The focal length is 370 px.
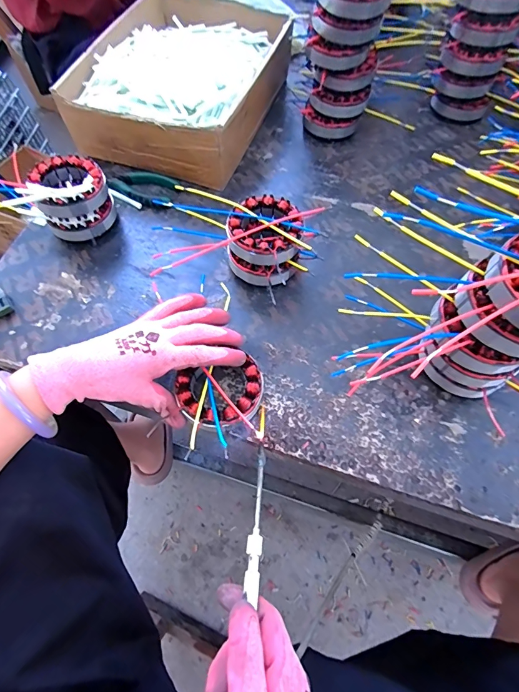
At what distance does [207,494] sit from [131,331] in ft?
2.084

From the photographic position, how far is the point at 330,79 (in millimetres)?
529

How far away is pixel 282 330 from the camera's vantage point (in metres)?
0.432

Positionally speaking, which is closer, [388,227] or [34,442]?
[34,442]

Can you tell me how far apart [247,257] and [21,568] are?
0.377 metres

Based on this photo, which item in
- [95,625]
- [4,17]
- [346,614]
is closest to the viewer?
[95,625]

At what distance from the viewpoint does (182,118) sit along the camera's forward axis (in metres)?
0.486

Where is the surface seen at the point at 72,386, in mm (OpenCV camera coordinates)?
(-154, 34, 303)

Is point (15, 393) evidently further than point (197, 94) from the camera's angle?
No

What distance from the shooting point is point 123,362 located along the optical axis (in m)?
0.319

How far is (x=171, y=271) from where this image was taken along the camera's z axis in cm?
46.6

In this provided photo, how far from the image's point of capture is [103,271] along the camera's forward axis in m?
0.470

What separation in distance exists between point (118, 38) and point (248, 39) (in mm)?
203

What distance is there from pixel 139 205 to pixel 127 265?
100 mm

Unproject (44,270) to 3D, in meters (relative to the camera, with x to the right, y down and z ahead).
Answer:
(-0.270, -0.094, 0.466)

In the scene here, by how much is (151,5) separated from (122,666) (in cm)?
89.4

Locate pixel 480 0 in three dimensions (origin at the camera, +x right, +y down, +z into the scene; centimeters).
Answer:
(28.4, -44.4, 51.2)

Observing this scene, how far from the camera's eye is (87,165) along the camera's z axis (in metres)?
0.462

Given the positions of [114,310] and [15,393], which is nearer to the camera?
[15,393]

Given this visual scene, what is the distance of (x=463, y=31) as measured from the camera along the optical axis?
1.768 feet

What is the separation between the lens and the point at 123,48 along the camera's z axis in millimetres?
547

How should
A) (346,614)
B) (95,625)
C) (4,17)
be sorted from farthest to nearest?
(4,17) > (346,614) > (95,625)

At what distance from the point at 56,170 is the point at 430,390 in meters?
0.504
